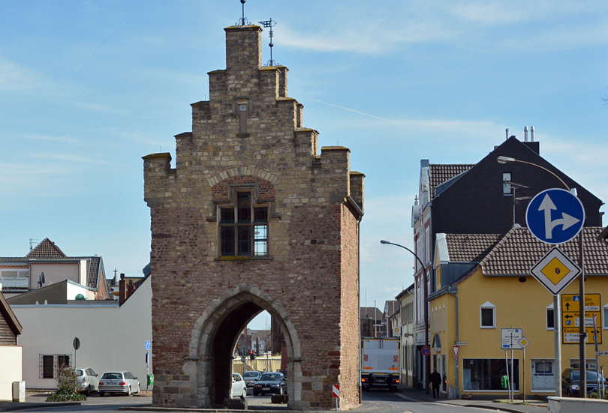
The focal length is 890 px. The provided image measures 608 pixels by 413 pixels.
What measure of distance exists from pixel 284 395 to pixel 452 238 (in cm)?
2075

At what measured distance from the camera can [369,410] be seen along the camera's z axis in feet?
101

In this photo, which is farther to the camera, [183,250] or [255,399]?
[255,399]

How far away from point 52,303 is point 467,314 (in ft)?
95.4

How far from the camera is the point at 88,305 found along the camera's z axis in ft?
182

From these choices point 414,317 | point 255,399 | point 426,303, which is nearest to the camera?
point 255,399

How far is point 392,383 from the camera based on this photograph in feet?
187

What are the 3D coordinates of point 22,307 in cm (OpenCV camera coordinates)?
(-1778, 639, 5554)

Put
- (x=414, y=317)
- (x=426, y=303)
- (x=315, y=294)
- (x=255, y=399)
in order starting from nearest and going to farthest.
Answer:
(x=315, y=294), (x=255, y=399), (x=426, y=303), (x=414, y=317)

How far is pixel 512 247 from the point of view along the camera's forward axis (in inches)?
1861

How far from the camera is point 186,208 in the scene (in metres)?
32.0

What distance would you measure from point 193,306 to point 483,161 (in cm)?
3458

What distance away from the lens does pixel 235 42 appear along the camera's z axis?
106 ft

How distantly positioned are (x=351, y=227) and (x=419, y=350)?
35.1 metres

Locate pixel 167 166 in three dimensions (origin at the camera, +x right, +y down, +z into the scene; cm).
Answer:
(-497, -148, 3234)

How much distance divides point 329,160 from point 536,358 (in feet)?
66.9

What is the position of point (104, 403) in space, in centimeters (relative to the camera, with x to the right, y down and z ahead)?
(-882, 874, 3905)

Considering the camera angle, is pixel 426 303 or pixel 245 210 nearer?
pixel 245 210

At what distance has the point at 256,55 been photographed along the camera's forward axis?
32.2 m

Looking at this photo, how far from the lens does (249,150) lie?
3186 cm

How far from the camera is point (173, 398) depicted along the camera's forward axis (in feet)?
103

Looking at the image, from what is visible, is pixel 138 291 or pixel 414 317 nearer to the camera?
pixel 138 291

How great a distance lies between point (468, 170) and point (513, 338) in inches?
1073
